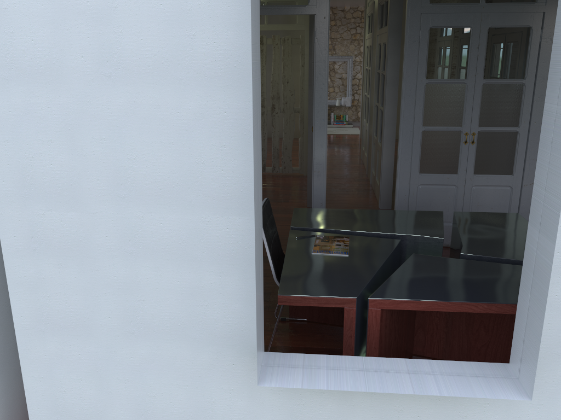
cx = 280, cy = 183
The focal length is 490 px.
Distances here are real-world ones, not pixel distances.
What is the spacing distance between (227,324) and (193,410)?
45 cm

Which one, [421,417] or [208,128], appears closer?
[208,128]

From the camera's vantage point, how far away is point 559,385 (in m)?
1.87

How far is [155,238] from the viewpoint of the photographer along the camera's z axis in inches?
72.9

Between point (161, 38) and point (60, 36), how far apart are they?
358 mm

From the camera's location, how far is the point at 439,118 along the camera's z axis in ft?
14.7

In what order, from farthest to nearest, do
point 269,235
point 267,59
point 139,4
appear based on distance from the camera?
point 267,59
point 269,235
point 139,4

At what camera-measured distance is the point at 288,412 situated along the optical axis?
200cm

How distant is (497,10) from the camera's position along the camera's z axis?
4.17 metres

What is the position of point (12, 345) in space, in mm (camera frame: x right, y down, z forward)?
(-1312, 796, 2373)

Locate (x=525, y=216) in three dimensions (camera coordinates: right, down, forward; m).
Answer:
(2.33, 0.32, 4.61)

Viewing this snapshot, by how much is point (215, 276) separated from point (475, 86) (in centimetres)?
342

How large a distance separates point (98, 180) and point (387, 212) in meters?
2.44

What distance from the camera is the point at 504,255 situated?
292 cm

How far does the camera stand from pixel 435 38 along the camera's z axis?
14.1 ft

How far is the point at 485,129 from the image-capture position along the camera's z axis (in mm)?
4448

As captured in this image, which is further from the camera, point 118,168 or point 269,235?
point 269,235

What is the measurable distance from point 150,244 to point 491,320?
2.08 meters

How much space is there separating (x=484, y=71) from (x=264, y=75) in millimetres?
3660

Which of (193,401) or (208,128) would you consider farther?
(193,401)

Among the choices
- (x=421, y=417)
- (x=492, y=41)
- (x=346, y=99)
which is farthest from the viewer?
(x=346, y=99)

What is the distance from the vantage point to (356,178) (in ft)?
24.3

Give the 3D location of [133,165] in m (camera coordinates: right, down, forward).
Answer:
(-0.54, -0.06, 1.78)
